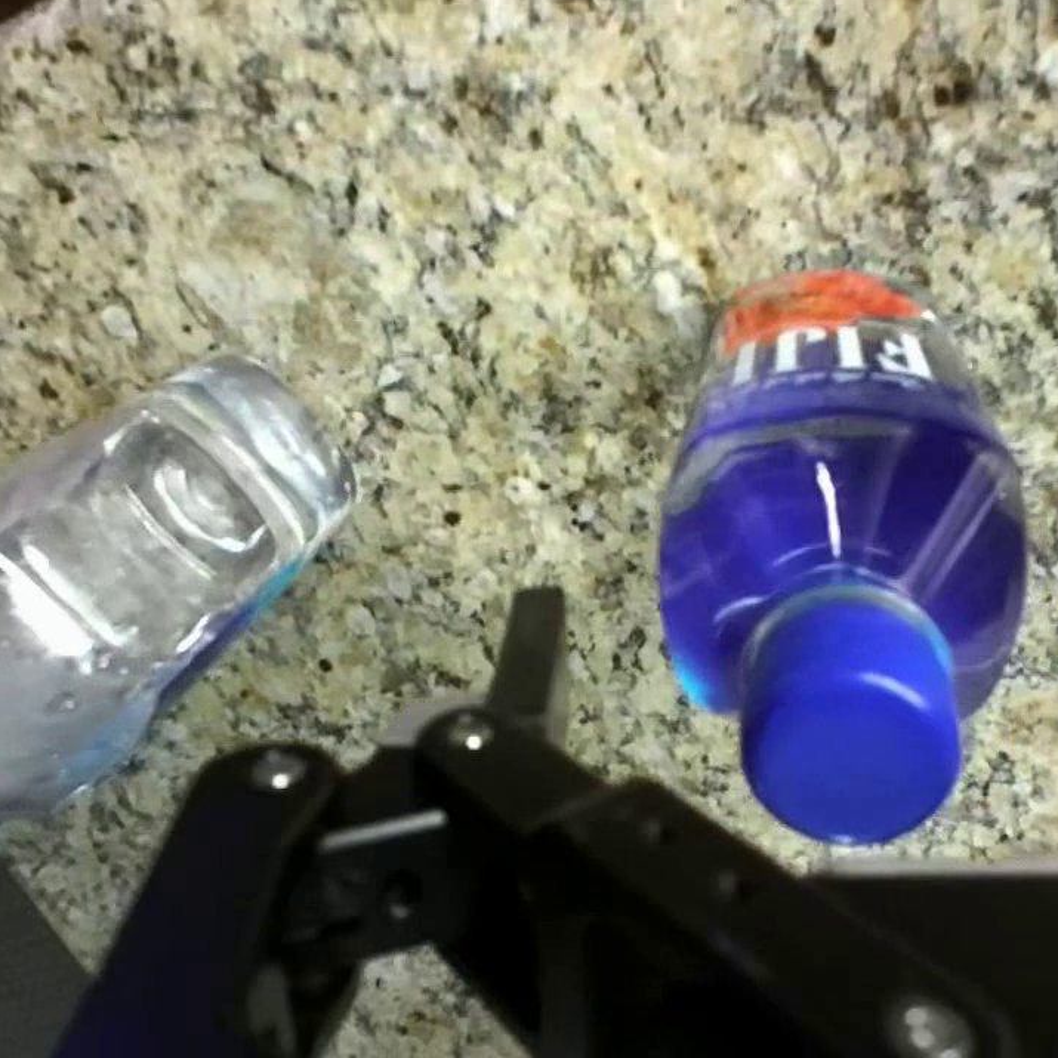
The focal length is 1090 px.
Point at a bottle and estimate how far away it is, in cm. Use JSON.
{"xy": [850, 533], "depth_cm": 16.8}
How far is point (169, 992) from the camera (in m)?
0.081
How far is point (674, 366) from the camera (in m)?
0.311
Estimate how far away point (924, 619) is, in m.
0.159
